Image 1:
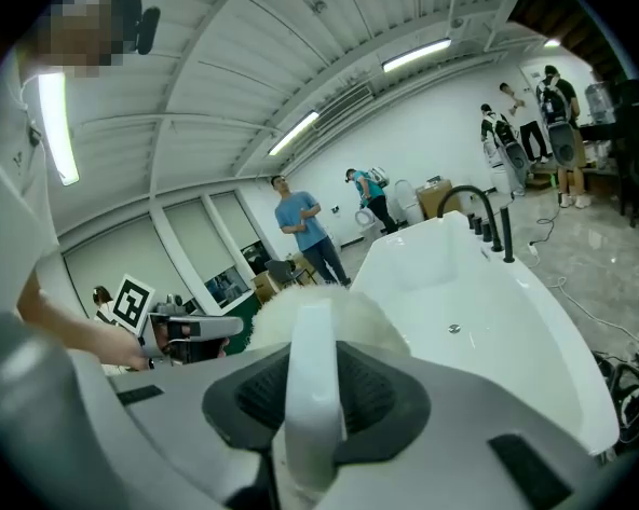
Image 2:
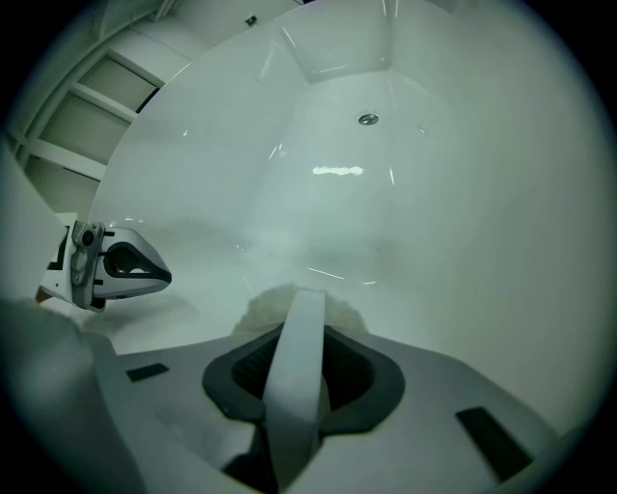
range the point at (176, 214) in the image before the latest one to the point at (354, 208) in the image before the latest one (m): 3.55
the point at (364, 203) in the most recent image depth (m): 0.32
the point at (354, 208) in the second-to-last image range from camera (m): 3.69
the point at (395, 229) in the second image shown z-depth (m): 0.27
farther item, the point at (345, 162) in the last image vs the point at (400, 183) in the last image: point at (345, 162) in the last image
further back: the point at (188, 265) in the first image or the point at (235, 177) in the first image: point at (235, 177) in the first image
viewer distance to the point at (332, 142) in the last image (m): 0.40
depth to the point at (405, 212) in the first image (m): 2.81
